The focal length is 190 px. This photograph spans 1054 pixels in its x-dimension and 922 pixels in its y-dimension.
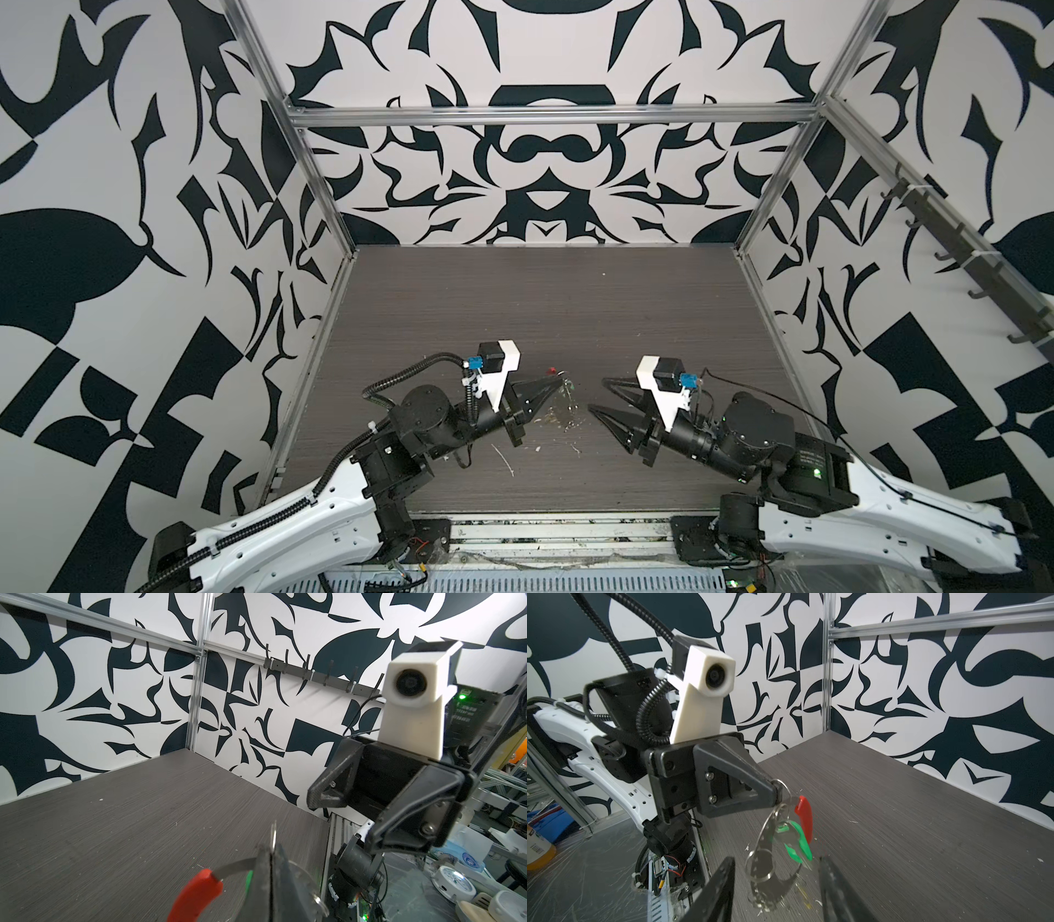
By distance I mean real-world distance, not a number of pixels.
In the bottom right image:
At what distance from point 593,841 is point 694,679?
702 mm

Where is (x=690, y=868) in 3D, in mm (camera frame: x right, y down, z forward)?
(-243, 252, 429)

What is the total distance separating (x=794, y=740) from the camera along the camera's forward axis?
954 mm

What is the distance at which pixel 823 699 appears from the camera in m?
0.95

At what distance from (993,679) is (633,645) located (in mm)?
927

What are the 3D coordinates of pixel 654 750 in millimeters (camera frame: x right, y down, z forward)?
(-108, -5, 140)

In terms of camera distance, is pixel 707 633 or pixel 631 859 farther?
pixel 707 633

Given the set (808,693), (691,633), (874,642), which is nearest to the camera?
(691,633)

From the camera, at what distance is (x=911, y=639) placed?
23.44 inches

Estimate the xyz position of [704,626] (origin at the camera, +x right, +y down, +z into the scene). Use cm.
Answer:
(-26.8, -38.0, 56.1)

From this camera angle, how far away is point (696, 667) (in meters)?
0.14

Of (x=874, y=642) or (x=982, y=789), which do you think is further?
(x=874, y=642)

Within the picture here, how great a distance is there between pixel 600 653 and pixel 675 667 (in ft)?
1.74

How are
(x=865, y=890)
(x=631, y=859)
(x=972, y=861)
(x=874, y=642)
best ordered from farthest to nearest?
1. (x=874, y=642)
2. (x=631, y=859)
3. (x=972, y=861)
4. (x=865, y=890)

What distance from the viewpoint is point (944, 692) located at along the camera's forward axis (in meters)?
0.58

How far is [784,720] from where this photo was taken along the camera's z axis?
873 millimetres

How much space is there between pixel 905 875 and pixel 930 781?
0.34 metres

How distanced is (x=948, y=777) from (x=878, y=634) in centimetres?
49.6

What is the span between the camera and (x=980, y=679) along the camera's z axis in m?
0.51

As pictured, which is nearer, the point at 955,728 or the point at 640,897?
the point at 640,897

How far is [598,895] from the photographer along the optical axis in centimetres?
39.2

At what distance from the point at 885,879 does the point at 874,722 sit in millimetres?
559

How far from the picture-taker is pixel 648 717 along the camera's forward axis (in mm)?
173
